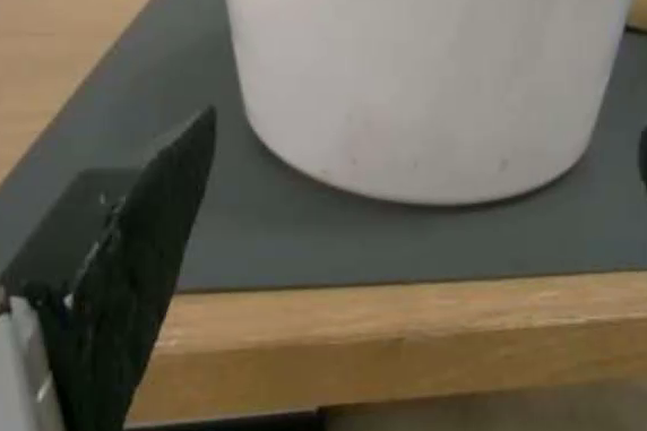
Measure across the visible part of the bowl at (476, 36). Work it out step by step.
Actual size: about 17.2 cm
Endpoints: (229, 19), (618, 46)
Size in the image = sqrt((618 - 229)^2 + (46 - 19)^2) = 390 px
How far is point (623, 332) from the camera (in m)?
0.20
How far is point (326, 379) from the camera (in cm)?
19.5
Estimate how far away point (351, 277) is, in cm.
21.0
